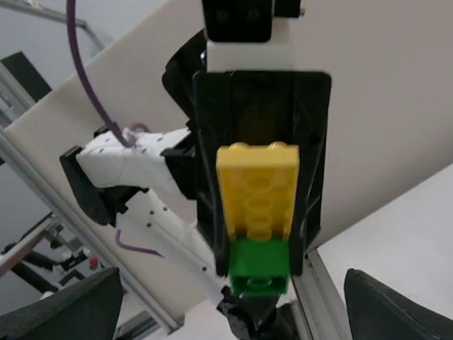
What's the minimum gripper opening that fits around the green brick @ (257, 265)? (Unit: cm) 2.9 cm.
